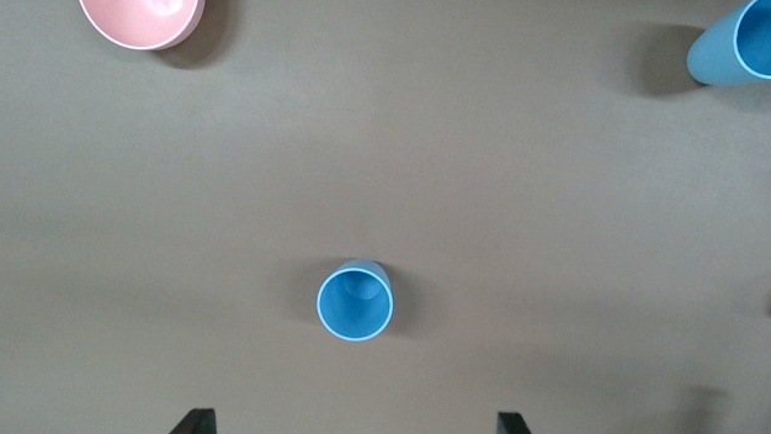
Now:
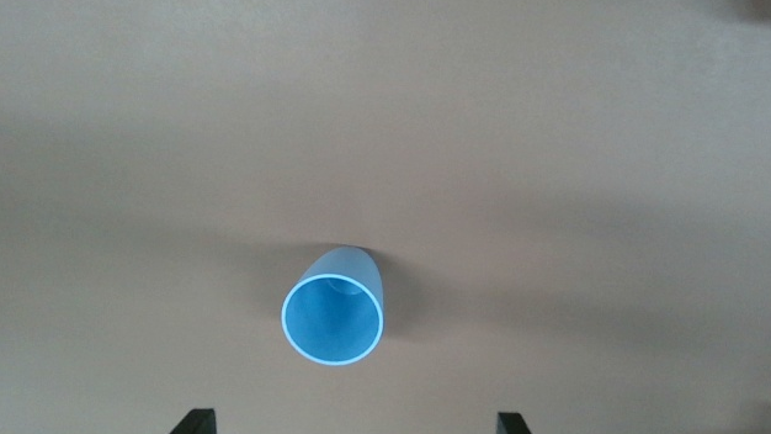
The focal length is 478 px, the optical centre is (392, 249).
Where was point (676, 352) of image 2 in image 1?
[622, 343]
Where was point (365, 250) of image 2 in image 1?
[377, 263]
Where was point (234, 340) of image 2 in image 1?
[269, 339]
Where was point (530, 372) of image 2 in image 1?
[508, 363]
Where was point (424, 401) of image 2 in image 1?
[423, 390]
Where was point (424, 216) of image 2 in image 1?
[421, 235]
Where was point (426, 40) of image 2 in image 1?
[422, 107]
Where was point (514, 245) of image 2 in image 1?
[490, 258]
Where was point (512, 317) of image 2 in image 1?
[492, 316]
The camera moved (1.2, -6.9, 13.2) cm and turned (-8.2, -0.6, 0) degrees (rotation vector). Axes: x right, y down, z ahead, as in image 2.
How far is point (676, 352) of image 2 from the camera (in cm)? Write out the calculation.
Same point in image 1: (622, 343)
Lens distortion: small
Corrected for the turn = (622, 343) rotated by (8.2, 0.6, 0) degrees = (624, 274)
Parallax in y = 274 − 352 = -78 px
Pixels from centre = 274 − 249 = 25 px
Depth = (focal length × move down − pixels from centre × move ahead) ÷ parallax = (478 × (-6.9) − 25 × 13.2) ÷ (-78) = (-3298.2 − 330) ÷ (-78) = -3628.2 ÷ (-78) = 46.5 cm
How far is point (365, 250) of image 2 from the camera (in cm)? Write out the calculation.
Same point in image 1: (377, 263)
Lens distortion: small
Corrected for the turn = (377, 263) rotated by (8.2, 0.6, 0) degrees = (382, 194)
Parallax in y = 194 − 250 = -56 px
Pixels from centre = 194 − 249 = -55 px
Depth = (focal length × move down − pixels from centre × move ahead) ÷ parallax = (478 × (-6.9) − (-55) × 13.2) ÷ (-56) = (-3298.2 − (-726)) ÷ (-56) = -2572.2 ÷ (-56) = 45.9 cm
